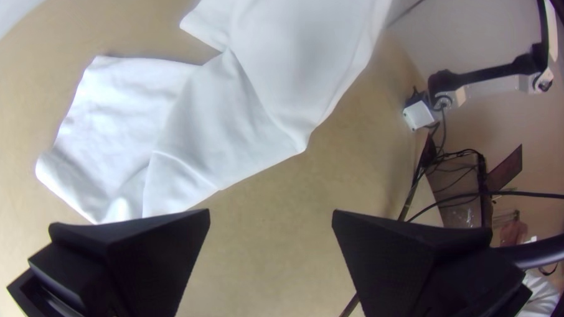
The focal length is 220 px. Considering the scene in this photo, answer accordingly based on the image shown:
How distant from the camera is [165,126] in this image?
19.4 cm

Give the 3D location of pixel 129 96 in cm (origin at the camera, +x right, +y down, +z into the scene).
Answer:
(-16.5, -6.9, 18.5)

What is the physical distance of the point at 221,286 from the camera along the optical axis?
184 mm

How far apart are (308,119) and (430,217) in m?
0.399

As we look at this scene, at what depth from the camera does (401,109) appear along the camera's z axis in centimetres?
42.4

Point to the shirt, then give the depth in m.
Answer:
[230,125], 0.209 m

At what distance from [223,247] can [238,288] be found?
0.160 feet

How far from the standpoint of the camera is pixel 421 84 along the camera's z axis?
1.802 feet

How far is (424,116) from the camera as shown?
0.400m

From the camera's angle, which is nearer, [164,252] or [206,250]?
[164,252]

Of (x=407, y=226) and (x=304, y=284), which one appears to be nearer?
(x=407, y=226)

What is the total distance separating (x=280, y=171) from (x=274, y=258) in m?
0.099

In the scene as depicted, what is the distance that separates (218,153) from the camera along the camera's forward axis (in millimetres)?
203

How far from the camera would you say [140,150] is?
0.180m

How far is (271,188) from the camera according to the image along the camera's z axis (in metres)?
0.236

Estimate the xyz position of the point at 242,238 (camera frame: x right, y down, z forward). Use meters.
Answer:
(-0.040, 0.082, 0.207)

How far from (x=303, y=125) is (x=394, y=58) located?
1.556 ft

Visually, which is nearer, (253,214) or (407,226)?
(407,226)
